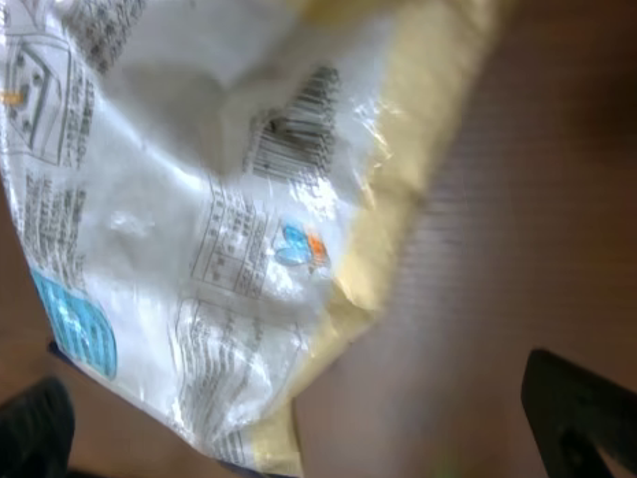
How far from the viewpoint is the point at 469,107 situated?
0.119 metres

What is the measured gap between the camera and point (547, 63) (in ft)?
0.359

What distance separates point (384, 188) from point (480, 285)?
51 mm

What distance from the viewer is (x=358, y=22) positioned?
0.358 feet

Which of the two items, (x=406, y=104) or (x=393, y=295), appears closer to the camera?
(x=406, y=104)

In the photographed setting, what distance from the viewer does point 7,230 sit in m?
0.201

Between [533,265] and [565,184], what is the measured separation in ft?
0.096

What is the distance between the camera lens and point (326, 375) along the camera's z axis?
0.670 ft

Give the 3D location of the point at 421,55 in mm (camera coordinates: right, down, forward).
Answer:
(25, -46, 112)

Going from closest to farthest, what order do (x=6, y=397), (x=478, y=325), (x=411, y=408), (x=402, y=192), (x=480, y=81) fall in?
(x=480, y=81), (x=402, y=192), (x=478, y=325), (x=411, y=408), (x=6, y=397)

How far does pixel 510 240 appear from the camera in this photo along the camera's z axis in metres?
0.140

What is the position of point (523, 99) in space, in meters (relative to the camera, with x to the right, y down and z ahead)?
(0.051, -0.035, 0.115)

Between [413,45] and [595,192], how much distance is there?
64 mm

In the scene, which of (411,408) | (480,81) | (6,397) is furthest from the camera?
(6,397)

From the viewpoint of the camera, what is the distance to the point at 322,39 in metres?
0.113

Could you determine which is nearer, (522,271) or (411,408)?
(522,271)

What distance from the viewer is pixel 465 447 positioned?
21.1cm

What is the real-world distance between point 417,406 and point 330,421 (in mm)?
49

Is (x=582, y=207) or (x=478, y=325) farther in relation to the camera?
(x=478, y=325)

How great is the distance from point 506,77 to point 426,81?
1.9 cm

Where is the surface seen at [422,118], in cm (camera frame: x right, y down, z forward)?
(2.8, -3.2, 12.2)

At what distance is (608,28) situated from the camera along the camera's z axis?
0.103 meters
